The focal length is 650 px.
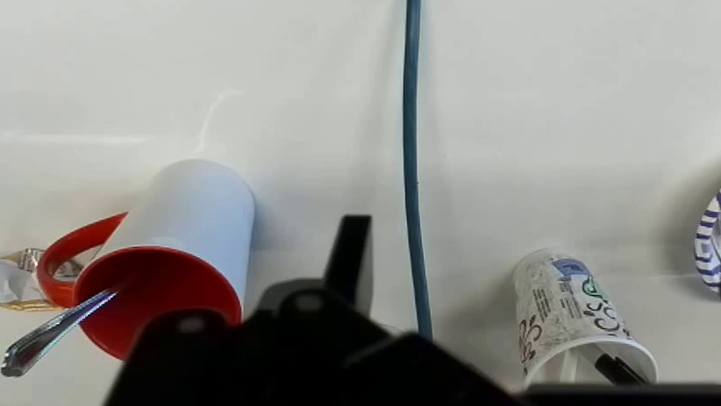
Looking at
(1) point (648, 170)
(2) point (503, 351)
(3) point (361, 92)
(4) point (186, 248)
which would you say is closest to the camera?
(4) point (186, 248)

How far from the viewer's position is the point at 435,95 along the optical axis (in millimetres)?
426

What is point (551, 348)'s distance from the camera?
1.331 ft

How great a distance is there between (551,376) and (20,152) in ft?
1.25

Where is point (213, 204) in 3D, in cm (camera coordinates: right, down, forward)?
(-9.1, 0.1, 42.0)

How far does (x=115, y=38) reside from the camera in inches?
16.23

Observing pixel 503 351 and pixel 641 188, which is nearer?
pixel 641 188

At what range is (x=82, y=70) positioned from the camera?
0.42 m

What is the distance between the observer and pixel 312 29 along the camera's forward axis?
406 mm

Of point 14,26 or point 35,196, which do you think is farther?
point 35,196

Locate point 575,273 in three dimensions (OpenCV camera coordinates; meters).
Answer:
(0.157, 0.052, 0.468)

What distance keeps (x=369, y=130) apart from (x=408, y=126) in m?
0.04

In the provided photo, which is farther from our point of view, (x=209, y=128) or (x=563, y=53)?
(x=209, y=128)

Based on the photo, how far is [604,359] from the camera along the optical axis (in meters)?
0.42

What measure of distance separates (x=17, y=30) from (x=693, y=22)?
41.9cm

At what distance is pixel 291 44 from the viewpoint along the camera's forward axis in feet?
1.35

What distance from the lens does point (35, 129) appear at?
17.47 inches

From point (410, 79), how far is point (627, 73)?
0.480 ft

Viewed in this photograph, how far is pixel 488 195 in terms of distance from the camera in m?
0.47

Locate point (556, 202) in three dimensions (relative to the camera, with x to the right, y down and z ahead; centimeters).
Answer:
(14.3, 0.0, 46.8)

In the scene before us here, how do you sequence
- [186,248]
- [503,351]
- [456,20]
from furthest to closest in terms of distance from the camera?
[503,351]
[456,20]
[186,248]

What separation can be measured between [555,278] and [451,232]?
82 millimetres

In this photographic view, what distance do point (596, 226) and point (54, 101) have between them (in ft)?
1.25
